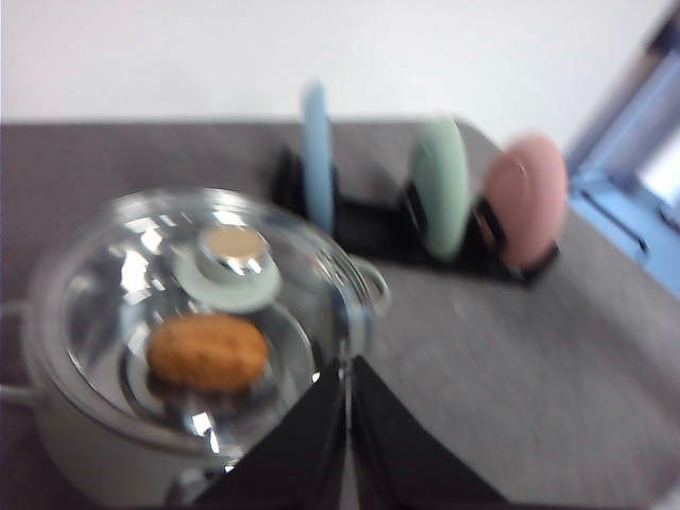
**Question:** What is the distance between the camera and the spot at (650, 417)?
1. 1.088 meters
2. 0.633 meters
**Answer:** 2

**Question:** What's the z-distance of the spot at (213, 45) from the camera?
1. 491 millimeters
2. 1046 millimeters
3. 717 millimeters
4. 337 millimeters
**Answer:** 3

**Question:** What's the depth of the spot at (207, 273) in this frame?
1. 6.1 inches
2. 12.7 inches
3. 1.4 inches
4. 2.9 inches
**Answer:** 2

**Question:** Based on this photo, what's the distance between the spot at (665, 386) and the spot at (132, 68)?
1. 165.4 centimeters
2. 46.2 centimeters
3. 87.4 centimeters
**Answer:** 3

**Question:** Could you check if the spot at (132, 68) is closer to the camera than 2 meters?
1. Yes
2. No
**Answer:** 1

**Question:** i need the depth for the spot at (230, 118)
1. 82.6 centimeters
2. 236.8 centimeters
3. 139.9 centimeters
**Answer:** 1

